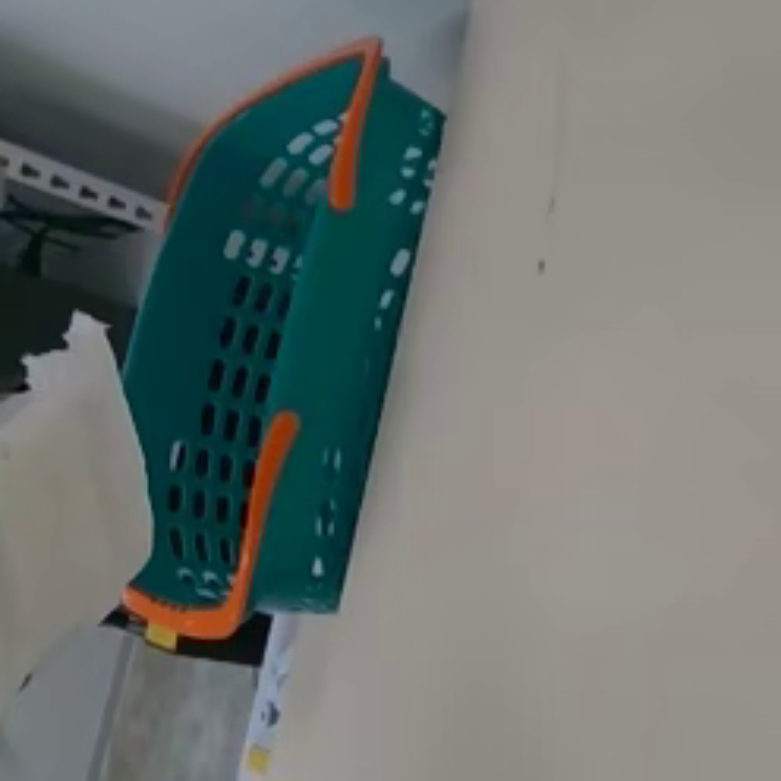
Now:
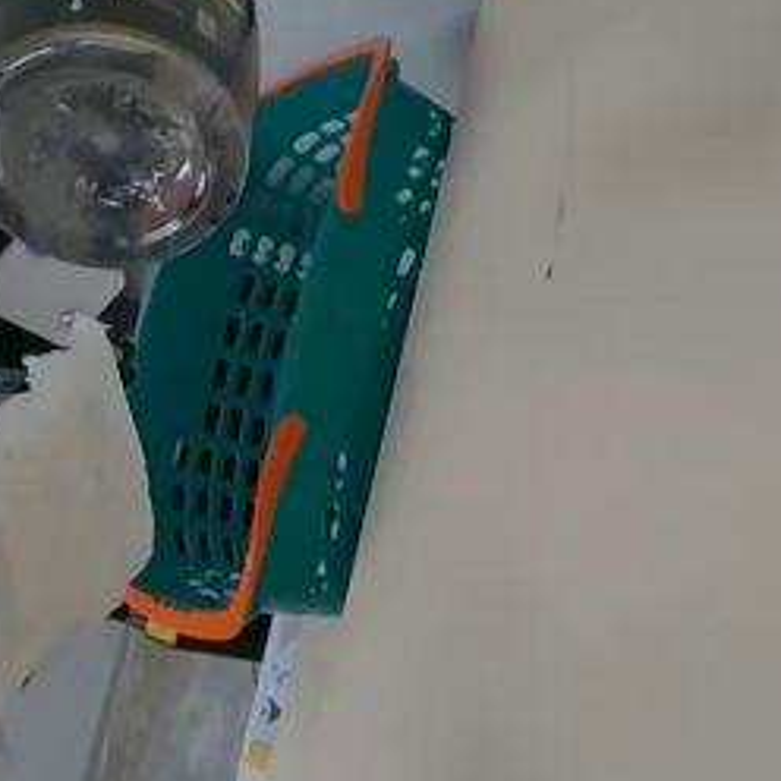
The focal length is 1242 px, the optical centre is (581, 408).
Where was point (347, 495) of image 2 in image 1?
[343, 493]
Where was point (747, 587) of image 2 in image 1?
[739, 573]
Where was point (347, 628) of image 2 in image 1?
[343, 625]
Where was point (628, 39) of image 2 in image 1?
[617, 33]
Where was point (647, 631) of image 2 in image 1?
[640, 620]
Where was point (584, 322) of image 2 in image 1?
[575, 315]
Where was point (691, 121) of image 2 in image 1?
[679, 113]
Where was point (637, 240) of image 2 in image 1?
[627, 232]
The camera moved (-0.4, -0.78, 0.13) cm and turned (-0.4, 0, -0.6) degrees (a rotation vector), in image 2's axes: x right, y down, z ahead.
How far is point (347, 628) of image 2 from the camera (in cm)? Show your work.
Same point in image 1: (343, 625)
Lens distortion: small
Corrected for the turn = (343, 625) rotated by (0.4, 0, 0.6) degrees = (341, 614)
Disparity in y = 614 - 628 = -14 px
Pixels from centre = 614 - 408 = 206 px
Depth = (focal length × move down - pixels from centre × move ahead) / disparity = (1242 × (-0.78) - 206 × 0.13) / (-14) = (-968.76 - 26.78) / (-14) = -995.54 / (-14) = 71.1 cm
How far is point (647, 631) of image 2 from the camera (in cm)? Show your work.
Same point in image 1: (640, 620)
Lens distortion: small
Corrected for the turn = (640, 620) rotated by (0.4, 0, 0.6) degrees = (638, 612)
Disparity in y = 612 - 631 = -19 px
Pixels from centre = 612 - 408 = 204 px
Depth = (focal length × move down - pixels from centre × move ahead) / disparity = (1242 × (-0.78) - 204 × 0.13) / (-19) = (-968.76 - 26.52) / (-19) = -995.28 / (-19) = 52.4 cm
